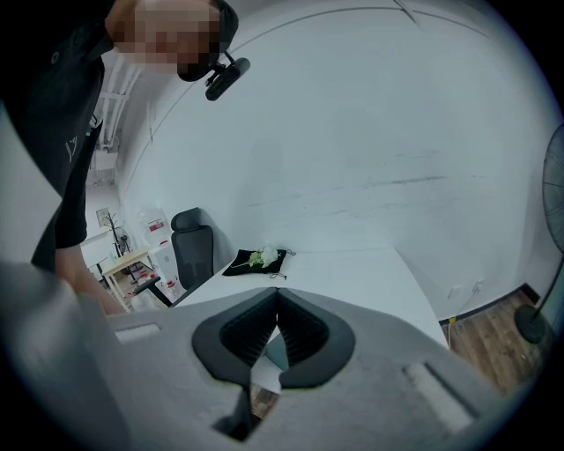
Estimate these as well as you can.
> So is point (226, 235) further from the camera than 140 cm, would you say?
Nope.
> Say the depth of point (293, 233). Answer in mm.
706
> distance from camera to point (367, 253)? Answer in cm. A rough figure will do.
54
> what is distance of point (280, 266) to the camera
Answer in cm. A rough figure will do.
63
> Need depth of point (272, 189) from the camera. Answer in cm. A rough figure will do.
68
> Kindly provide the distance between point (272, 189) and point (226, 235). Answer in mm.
494
